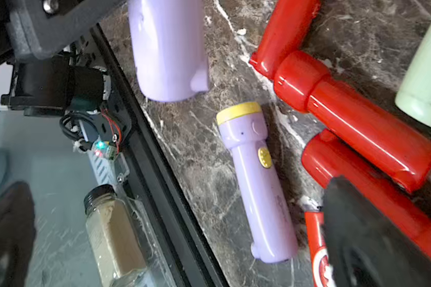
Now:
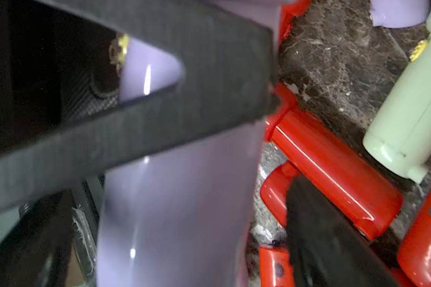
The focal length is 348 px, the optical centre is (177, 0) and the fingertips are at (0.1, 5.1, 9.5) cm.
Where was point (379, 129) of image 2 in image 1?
[408, 86]
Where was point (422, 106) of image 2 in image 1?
out of view
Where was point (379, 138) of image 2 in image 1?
[409, 93]
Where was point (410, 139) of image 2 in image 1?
out of view
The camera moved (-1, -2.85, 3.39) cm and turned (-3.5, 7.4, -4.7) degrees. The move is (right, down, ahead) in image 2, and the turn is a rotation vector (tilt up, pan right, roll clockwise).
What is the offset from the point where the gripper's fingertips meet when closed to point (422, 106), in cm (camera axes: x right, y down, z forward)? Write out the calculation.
In image 1: out of view, so can't triangulate
Depth by eye ≈ 22.0 cm
Right of the camera ≈ 15.6 cm
Down from the camera ≈ 6.2 cm
Offset = (right, down, depth) − fingertips = (15.6, 6.2, 22.0) − (0.1, 5.1, 9.5) = (15.5, 1.1, 12.5) cm
Would the fingertips close on that exact spot? no
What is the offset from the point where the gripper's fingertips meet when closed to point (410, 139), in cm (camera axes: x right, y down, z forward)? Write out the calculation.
In image 1: out of view, so can't triangulate
Depth by eye ≈ 22.1 cm
Right of the camera ≈ 14.8 cm
Down from the camera ≈ 8.3 cm
Offset = (right, down, depth) − fingertips = (14.8, 8.3, 22.1) − (0.1, 5.1, 9.5) = (14.7, 3.2, 12.6) cm
Would the fingertips close on that exact spot? no
